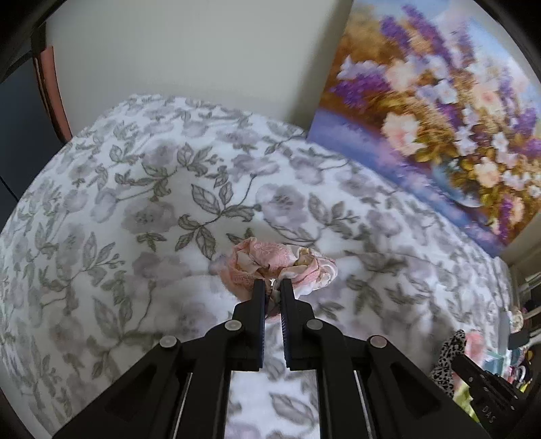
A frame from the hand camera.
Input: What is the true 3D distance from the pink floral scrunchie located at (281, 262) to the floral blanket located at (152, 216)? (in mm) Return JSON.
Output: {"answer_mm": 184}
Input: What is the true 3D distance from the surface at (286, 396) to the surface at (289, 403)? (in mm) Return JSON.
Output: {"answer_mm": 10}
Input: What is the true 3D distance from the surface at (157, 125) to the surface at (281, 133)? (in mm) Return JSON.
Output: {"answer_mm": 238}
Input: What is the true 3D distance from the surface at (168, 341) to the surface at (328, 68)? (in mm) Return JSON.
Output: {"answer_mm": 422}
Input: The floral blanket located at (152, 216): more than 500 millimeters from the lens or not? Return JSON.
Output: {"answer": false}
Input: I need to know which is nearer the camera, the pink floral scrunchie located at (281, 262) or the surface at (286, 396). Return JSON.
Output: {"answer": "pink floral scrunchie located at (281, 262)"}
